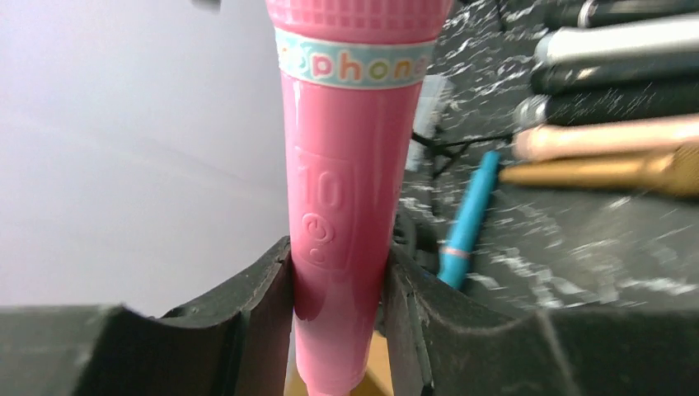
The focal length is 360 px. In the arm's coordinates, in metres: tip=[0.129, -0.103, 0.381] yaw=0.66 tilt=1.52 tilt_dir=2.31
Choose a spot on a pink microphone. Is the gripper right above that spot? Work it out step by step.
Pink microphone: pixel (337, 190)
Going straight down, the gripper lands at: (695, 349)
Offset right in the image ≈ 0.051 m, after correcting for the viewing angle (in raw pixels, the point is left of the landing spot)
Offset up in the image ≈ -0.016 m, after correcting for the viewing angle (in raw pixels, the point is above the landing spot)
Image right, in the arm's axes = (cos(yaw), sin(yaw)) = (cos(0.66), sin(0.66)) = (0.790, 0.613)
Image up, in the arm's axes = (-sin(yaw), cos(yaw)) = (-0.613, 0.790)
Move = offset right × image right + offset up × image up = 0.051 × (0.790, 0.613) + (-0.016) × (-0.613, 0.790) = (0.050, 0.019) m
New position = tip + move = (0.129, -0.103) + (0.050, 0.019) = (0.179, -0.084) m
Distance to move = √(0.050² + 0.019²) = 0.053 m
Lined up (within 0.02 m)? 0.053 ≥ 0.02, so no
